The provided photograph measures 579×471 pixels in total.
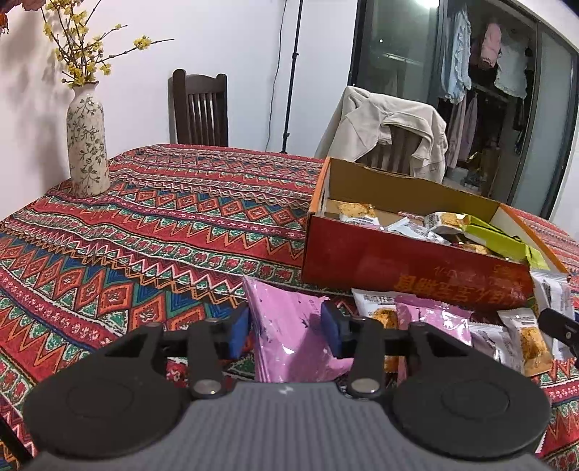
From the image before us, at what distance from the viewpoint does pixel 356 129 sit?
105.7 centimetres

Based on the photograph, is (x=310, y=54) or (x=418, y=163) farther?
(x=310, y=54)

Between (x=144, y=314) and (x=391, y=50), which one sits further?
(x=391, y=50)

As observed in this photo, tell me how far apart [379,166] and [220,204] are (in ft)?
3.214

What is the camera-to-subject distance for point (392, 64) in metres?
1.593

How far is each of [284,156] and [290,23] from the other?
1362 millimetres

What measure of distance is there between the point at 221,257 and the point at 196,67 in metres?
0.862

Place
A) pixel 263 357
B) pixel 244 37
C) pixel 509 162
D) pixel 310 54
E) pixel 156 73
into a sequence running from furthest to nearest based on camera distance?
pixel 509 162
pixel 310 54
pixel 244 37
pixel 156 73
pixel 263 357

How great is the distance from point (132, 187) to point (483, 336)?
51.7 centimetres

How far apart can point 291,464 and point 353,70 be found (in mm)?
2047

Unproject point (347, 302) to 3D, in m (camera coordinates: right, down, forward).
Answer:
(0.054, 0.054, 0.232)

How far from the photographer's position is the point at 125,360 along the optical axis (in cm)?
6.3

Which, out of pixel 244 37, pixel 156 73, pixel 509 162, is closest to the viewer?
pixel 156 73

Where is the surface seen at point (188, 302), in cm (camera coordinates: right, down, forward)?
(-8.2, 5.1, 21.1)

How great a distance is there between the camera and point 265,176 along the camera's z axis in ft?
1.639

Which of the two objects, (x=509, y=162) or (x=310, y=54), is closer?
(x=310, y=54)

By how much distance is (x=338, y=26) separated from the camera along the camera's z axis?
138.3 centimetres

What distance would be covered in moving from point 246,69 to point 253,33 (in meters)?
0.226

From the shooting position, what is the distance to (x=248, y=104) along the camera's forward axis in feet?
4.329

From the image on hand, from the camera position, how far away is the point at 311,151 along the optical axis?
1.810 meters

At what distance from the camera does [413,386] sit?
0.182 ft

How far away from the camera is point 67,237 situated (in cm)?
25.6

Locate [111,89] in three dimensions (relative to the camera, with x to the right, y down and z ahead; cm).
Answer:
(-41.1, -35.5, 45.9)
